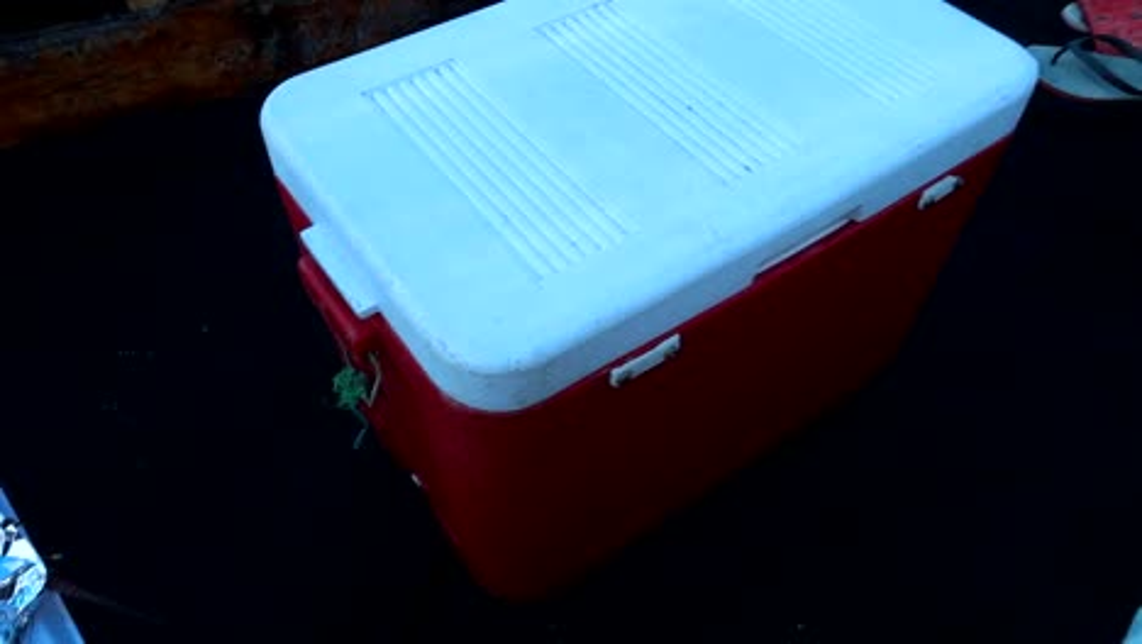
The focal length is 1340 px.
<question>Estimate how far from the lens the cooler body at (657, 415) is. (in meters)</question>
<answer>Around 1.13 m.</answer>
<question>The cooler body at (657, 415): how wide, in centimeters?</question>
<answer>Looks like 58 cm.</answer>
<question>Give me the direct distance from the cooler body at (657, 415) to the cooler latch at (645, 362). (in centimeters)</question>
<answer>Roughly 11 cm.</answer>
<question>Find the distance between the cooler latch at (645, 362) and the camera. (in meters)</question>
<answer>1.04 m from the camera.</answer>
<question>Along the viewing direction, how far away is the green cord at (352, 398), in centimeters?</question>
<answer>Maybe 113 cm.</answer>
